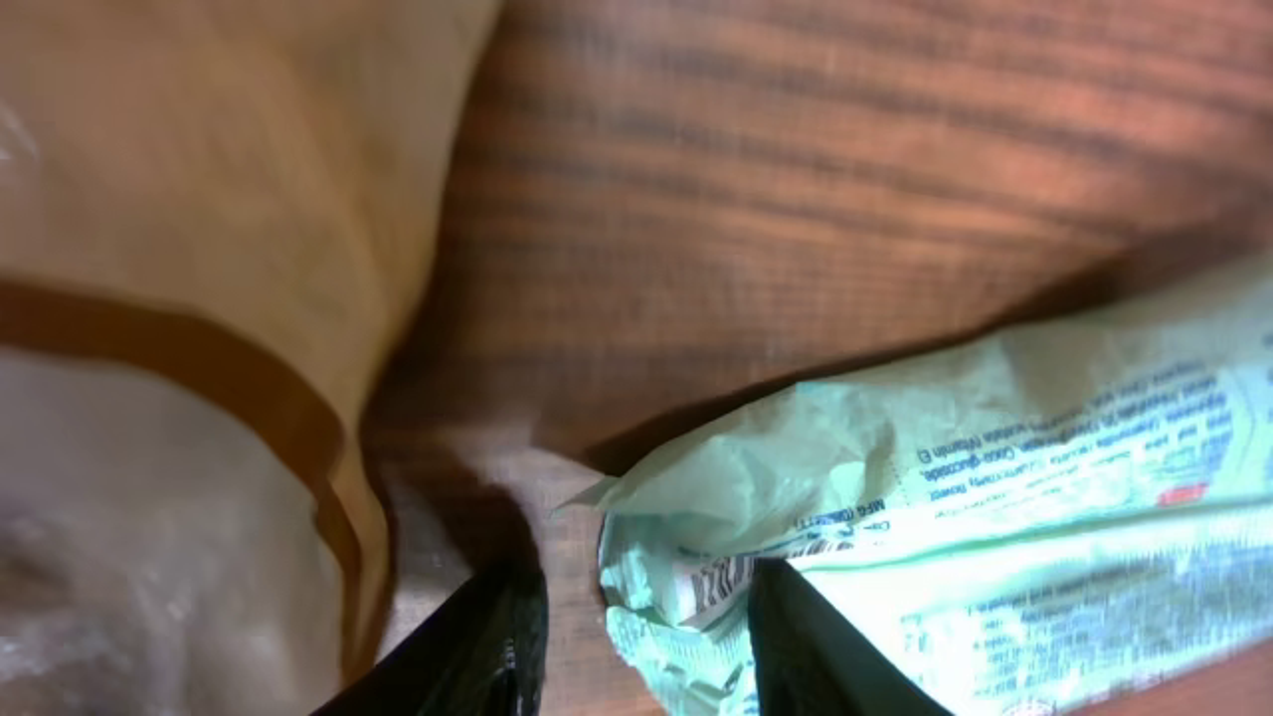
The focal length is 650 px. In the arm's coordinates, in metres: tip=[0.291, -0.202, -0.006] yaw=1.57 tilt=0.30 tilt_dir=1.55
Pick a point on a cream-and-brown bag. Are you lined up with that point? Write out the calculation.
Cream-and-brown bag: at (227, 128)
Where the gripper would land: (631, 588)
Error right in the picture ≈ -0.038 m
Error up in the picture ≈ 0.065 m
Picture right, in the arm's axes = (cos(yaw), sin(yaw)) = (cos(1.57), sin(1.57)) = (0.001, 1.000)
Picture up, in the arm's axes = (-sin(yaw), cos(yaw)) = (-1.000, 0.001)
Move = error right * picture right + error up * picture up = -0.038 * (0.001, 1.000) + 0.065 * (-1.000, 0.001) = (-0.065, -0.038) m
New position = tip + move = (0.291, -0.202) + (-0.065, -0.038) = (0.226, -0.240) m
Length of the move = sqrt((-0.065)^2 + (-0.038)^2) = 0.075 m
Lined up (within 0.02 m)? 0.075 >= 0.02, so no
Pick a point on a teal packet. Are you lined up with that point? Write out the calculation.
Teal packet: at (1005, 486)
Where the gripper would land: (631, 588)
Error right in the picture ≈ 0.052 m
Error up in the picture ≈ 0.016 m
Picture right, in the arm's axes = (cos(yaw), sin(yaw)) = (cos(1.57), sin(1.57)) = (0.001, 1.000)
Picture up, in the arm's axes = (-sin(yaw), cos(yaw)) = (-1.000, 0.001)
Move = error right * picture right + error up * picture up = 0.052 * (0.001, 1.000) + 0.016 * (-1.000, 0.001) = (-0.016, 0.052) m
New position = tip + move = (0.291, -0.202) + (-0.016, 0.052) = (0.275, -0.150) m
Length of the move = sqrt((-0.016)^2 + 0.052^2) = 0.054 m
Lined up (within 0.02 m)? 0.054 >= 0.02, so no
